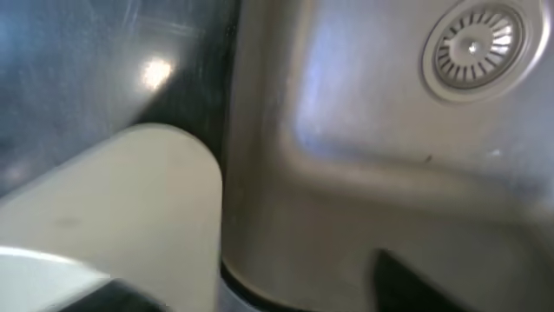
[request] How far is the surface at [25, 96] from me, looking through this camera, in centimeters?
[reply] Estimated at 12.7 cm.
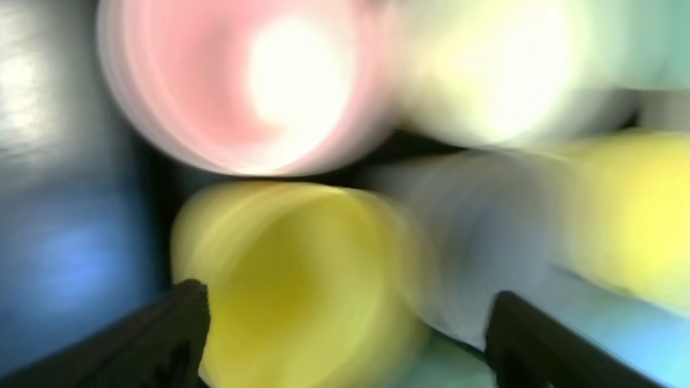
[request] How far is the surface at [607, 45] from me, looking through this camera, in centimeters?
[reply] Estimated at 17.7 cm.
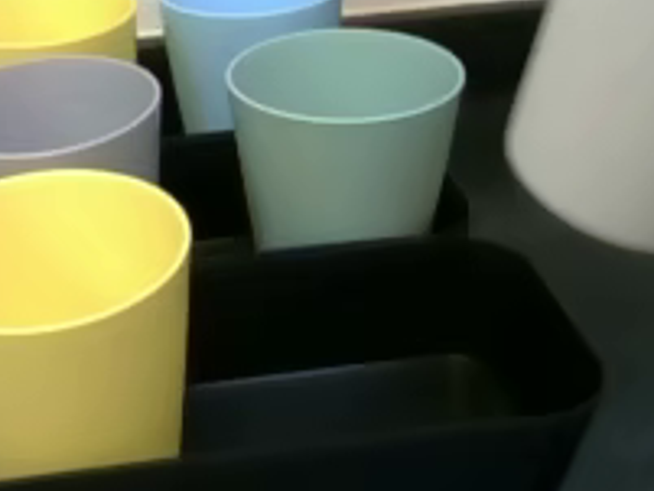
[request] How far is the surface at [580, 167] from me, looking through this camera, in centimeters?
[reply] Estimated at 25.7 cm.
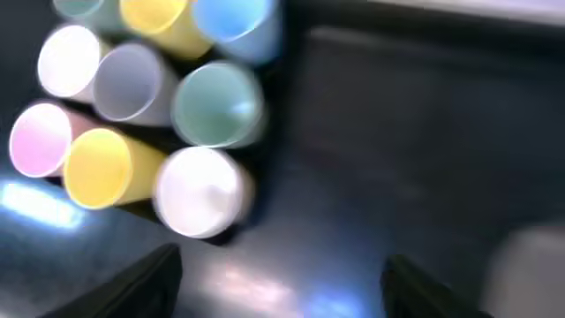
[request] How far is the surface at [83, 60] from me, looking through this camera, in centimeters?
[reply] Estimated at 26.5 cm.
